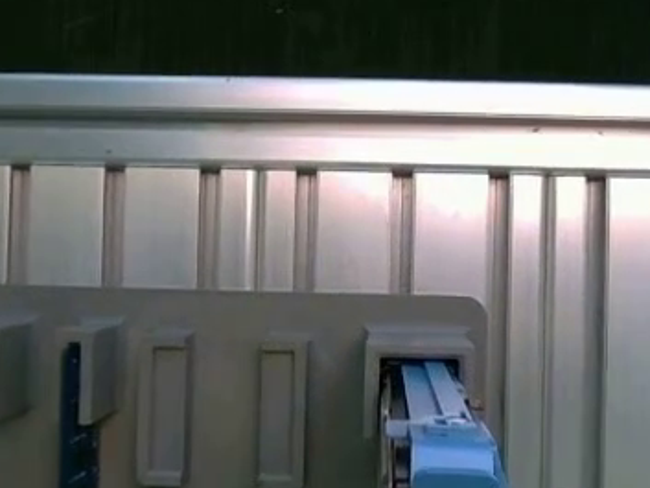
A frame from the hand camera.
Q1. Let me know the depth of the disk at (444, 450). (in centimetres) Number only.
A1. 14.7

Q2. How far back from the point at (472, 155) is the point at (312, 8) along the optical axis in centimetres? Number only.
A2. 82.4

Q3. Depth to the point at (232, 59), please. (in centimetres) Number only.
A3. 113.3

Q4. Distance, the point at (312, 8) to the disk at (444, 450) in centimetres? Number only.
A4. 105.5

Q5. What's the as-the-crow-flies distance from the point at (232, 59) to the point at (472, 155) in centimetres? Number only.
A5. 89.5

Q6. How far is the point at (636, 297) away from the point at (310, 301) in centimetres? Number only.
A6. 13.3

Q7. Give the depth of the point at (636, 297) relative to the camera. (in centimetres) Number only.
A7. 29.0

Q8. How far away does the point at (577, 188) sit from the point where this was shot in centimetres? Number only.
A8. 29.3

